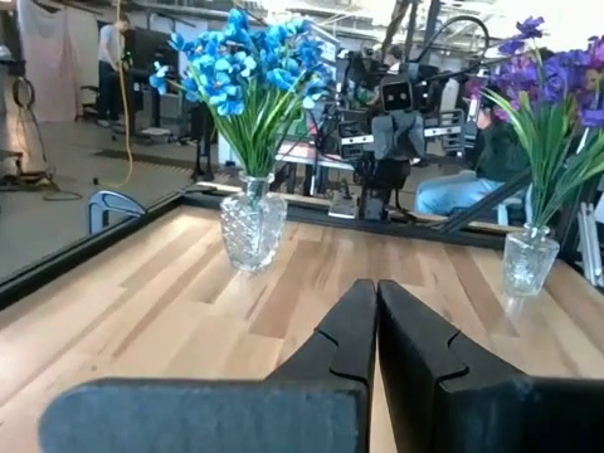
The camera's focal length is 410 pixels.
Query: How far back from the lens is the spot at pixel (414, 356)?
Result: 2.6 in
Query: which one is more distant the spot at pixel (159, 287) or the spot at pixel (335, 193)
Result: The spot at pixel (335, 193)
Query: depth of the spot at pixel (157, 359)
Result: 14.5 in
